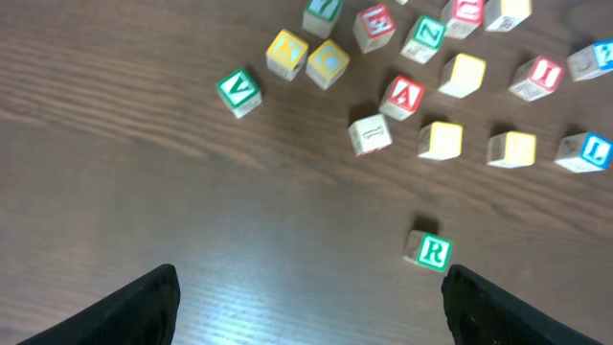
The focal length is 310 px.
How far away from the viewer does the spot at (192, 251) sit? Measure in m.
It's 0.30 m away.
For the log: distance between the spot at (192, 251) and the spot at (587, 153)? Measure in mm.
Somewhere around 404 mm.
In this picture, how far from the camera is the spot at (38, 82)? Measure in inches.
I'd say 12 in.
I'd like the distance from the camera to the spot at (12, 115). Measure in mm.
About 300 mm.
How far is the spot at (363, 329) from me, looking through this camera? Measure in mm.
It's roughly 307 mm from the lens.
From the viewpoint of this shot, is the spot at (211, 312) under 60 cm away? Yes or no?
yes
